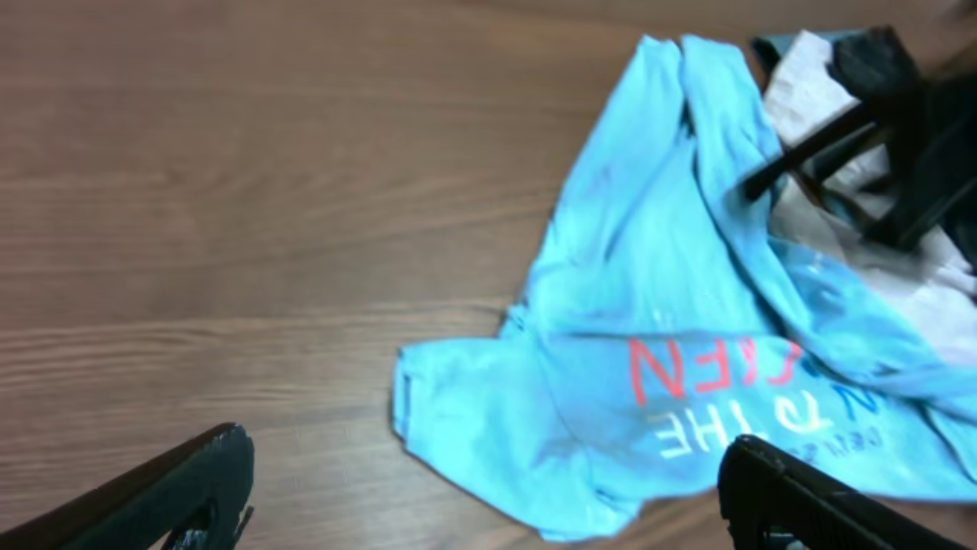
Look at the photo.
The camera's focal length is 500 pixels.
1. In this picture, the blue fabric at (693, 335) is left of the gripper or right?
Right
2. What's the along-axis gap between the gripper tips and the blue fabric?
Approx. 296 millimeters
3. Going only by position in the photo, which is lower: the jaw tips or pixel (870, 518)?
Pixel (870, 518)
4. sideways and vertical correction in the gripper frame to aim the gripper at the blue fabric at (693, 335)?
178 millimeters right; 165 millimeters down
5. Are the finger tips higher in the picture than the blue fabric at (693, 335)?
No
